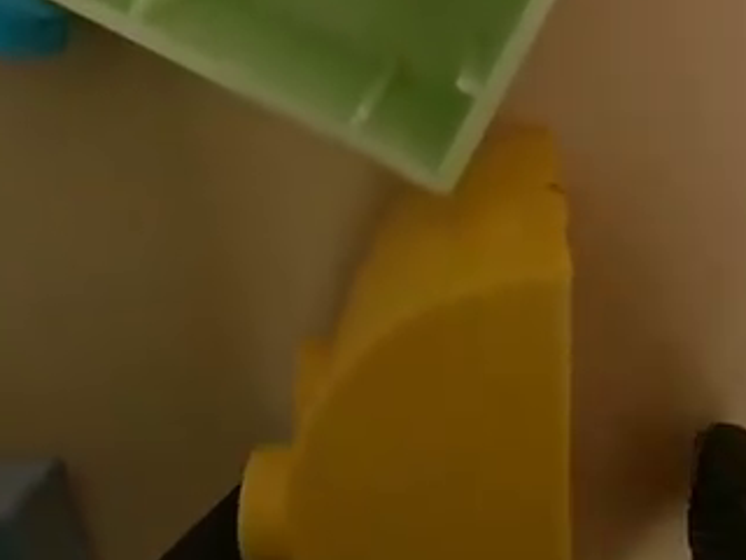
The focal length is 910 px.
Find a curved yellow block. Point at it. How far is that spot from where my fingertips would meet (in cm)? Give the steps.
Where the fingertips would meet: at (507, 488), depth ~ 9.5 cm
Curved yellow block: at (413, 512), depth ~ 6.2 cm
Forward = object depth - fingertip depth = 6.2 - 9.5 = -3.3 cm
Right of the fingertips ~ -0.7 cm
Down from the fingertips ~ -1.0 cm
Straight-line distance = sqrt(forward**2 + right**2 + down**2) = sqrt((-3.3)**2 + (-0.7)**2 + (-1.0)**2) = 3.5 cm
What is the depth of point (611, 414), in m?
0.095
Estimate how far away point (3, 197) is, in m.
0.092
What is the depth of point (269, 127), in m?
0.088
